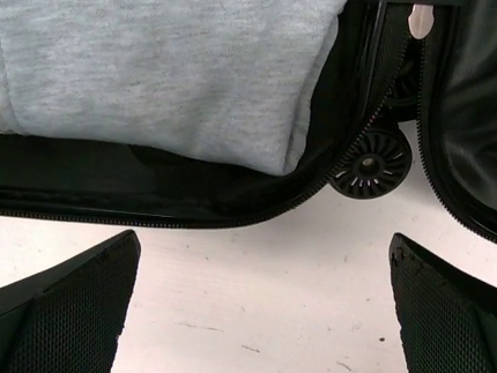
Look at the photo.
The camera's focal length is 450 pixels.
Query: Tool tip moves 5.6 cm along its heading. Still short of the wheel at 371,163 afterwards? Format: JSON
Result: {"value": true}
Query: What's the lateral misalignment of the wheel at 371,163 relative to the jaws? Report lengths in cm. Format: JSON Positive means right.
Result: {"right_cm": 5.8}
